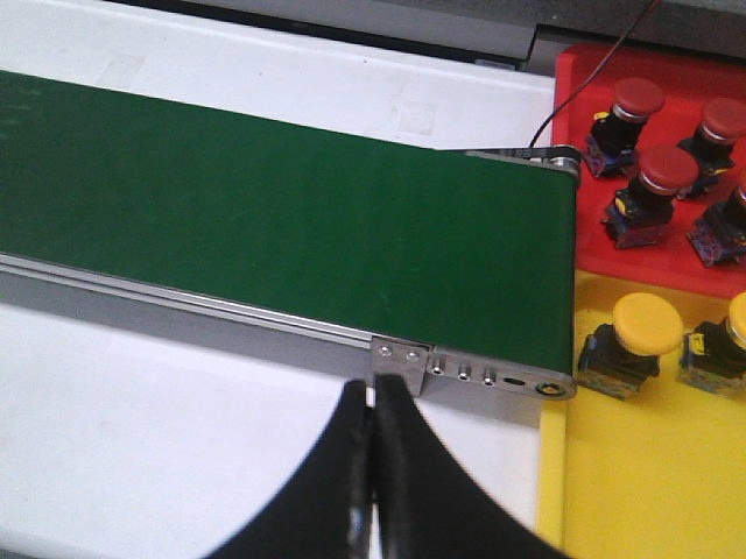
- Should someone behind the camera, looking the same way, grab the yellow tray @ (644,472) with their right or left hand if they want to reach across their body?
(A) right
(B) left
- (B) left
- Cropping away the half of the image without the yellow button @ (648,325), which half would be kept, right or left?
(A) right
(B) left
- (A) right
